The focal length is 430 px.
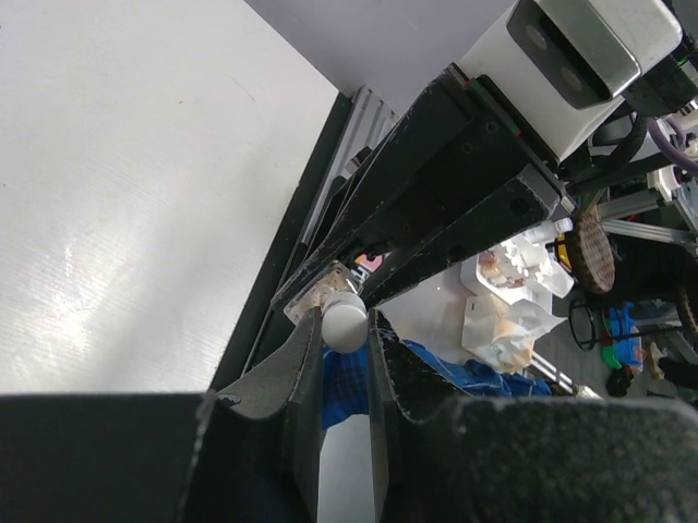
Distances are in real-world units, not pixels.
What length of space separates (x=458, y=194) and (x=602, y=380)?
3498 millimetres

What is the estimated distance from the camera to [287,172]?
0.601 meters

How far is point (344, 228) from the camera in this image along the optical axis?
7.59 inches

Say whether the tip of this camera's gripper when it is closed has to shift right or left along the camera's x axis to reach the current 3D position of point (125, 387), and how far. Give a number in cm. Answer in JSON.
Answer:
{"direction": "left", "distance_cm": 21.8}

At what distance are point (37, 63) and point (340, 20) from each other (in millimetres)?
423

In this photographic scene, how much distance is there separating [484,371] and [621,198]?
2.308 metres

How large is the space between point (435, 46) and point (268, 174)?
0.337m

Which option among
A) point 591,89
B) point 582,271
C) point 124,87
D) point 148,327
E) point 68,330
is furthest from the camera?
point 582,271

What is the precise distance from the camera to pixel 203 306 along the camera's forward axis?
481 mm

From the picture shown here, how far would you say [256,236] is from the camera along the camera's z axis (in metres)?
0.546

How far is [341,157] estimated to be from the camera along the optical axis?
673mm

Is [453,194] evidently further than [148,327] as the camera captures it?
No

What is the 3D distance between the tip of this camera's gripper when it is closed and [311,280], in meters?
0.051

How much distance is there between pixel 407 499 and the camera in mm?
58

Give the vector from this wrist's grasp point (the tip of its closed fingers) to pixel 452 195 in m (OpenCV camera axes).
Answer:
(0.049, -0.051, 0.050)

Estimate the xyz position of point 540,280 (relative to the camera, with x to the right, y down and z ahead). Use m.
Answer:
(0.394, 0.026, 0.890)

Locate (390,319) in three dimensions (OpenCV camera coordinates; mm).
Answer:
(61, 81, 668)

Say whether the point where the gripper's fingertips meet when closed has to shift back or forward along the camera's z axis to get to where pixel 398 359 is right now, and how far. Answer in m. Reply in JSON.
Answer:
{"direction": "back", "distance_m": 0.052}

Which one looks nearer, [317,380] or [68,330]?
[317,380]

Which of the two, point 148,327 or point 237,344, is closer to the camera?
point 148,327

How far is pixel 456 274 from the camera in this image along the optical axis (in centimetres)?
80.6

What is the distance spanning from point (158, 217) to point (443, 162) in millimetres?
376

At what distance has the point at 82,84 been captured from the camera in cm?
44.7

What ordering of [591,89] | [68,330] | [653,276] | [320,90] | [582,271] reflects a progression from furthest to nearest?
1. [653,276]
2. [582,271]
3. [320,90]
4. [68,330]
5. [591,89]

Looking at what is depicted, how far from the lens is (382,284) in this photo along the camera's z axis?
197 mm

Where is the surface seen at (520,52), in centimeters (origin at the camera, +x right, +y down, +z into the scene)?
(6.4, -8.1, 16.0)

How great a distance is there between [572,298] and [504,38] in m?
3.254
